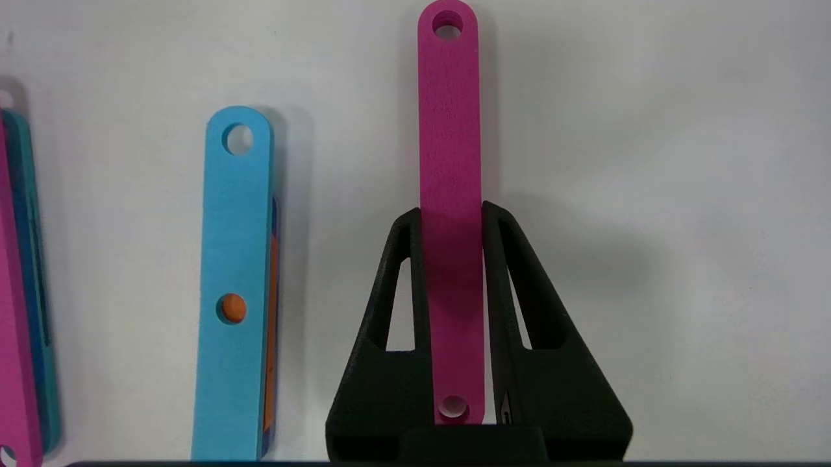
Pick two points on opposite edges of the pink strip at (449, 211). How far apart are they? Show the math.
Real size ≈ 1.7 cm
Edge pixels: (421, 212), (481, 211)
Size in pixels = √((481 − 421)² + (212 − 211)²) = 60 px
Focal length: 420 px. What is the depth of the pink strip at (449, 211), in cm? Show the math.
Depth = focal length × real size / size in pixels = 420 × 1.7 / 60 = 11.9 cm
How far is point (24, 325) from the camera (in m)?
0.132
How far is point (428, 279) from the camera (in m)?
0.123
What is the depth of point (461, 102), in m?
0.122
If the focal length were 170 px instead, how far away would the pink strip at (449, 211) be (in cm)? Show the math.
Depth = focal length × real size / size in pixels = 170 × 1.7 / 60 = 4.8 cm
